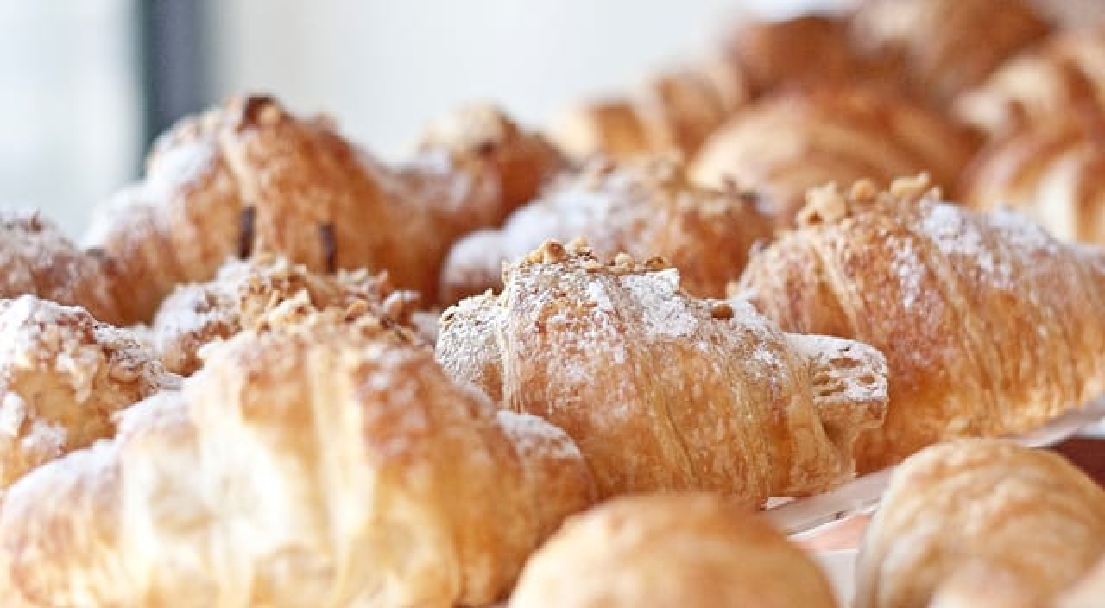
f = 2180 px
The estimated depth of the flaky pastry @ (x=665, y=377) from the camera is 56 cm.
